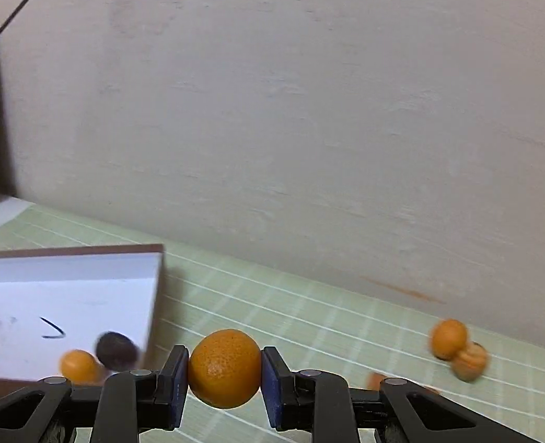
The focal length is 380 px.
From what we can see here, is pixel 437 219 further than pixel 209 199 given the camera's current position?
No

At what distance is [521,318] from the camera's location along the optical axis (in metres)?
0.372

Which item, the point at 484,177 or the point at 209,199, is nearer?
the point at 484,177

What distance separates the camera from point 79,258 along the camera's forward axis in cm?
41.4

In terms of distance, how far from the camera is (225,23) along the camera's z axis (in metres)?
0.402

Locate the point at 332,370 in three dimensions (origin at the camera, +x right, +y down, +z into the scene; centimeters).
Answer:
(5.5, 12.8, 32.5)

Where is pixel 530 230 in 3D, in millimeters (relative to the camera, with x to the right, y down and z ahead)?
(269, 2, 343)

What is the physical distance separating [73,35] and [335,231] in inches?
18.61

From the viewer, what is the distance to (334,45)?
367 millimetres

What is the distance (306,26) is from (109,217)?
42.0 cm

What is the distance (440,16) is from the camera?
311 millimetres

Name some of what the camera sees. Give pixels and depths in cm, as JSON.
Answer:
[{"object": "green checked counter", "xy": [330, 319], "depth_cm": 38.7}, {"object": "mandarin", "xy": [224, 367], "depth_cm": 11.8}]

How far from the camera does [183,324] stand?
37.0cm

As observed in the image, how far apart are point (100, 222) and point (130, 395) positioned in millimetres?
544

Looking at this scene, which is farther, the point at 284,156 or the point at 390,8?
the point at 284,156

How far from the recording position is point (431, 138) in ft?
1.184

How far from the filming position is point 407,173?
38.5 centimetres

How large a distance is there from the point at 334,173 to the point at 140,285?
0.250m
